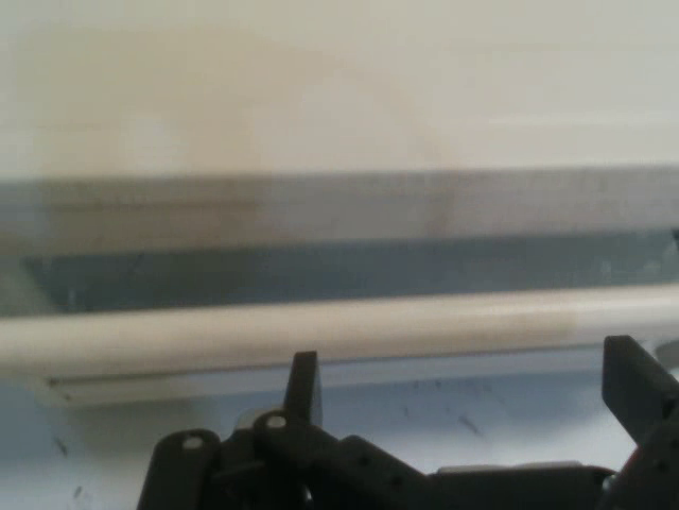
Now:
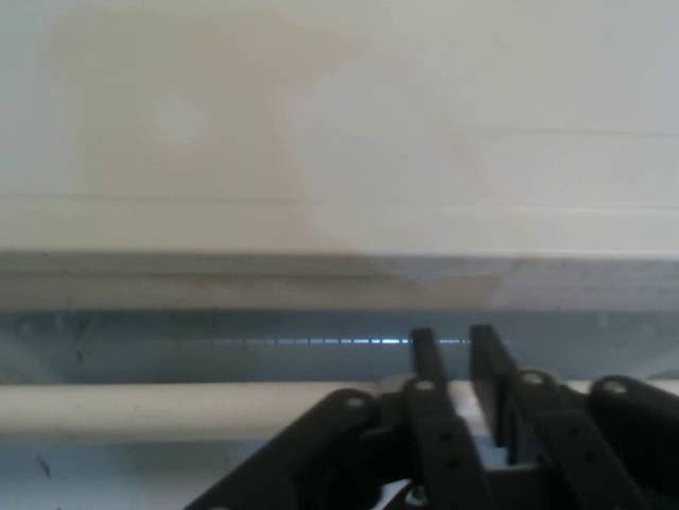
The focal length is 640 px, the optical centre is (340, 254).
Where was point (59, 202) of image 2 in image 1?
[86, 135]
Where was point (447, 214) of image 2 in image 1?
[465, 132]
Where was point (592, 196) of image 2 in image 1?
[604, 109]
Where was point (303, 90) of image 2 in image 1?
[316, 22]
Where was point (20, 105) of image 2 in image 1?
[39, 45]
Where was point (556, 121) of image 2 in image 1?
[564, 42]
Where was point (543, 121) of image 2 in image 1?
[552, 42]
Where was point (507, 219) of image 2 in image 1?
[524, 134]
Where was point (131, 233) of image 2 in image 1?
[159, 162]
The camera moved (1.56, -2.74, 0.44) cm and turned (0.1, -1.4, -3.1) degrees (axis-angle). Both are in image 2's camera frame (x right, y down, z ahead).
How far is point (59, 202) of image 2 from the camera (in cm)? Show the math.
Match in image 1: (86, 135)
Lens distortion: small
Corrected for the turn = (86, 135) rotated by (-0.1, 1.4, 3.1) degrees = (111, 124)
Disparity in y = 124 − 202 = -78 px
Pixels from centre = 124 − 254 = -130 px
Depth = (focal length × move down − pixels from centre × move ahead) / disparity = (640 × (-2.74) − (-130) × 0.44) / (-78) = (-1753.6 − (-57.2)) / (-78) = -1696.4 / (-78) = 21.7 cm
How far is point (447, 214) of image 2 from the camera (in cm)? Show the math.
Match in image 1: (465, 132)
Lens distortion: small
Corrected for the turn = (465, 132) rotated by (-0.1, 1.4, 3.1) degrees = (488, 140)
Disparity in y = 140 − 214 = -74 px
Pixels from centre = 140 − 254 = -114 px
Depth = (focal length × move down − pixels from centre × move ahead) / disparity = (640 × (-2.74) − (-114) × 0.44) / (-74) = (-1753.6 − (-50.16)) / (-74) = -1703.44 / (-74) = 23.0 cm
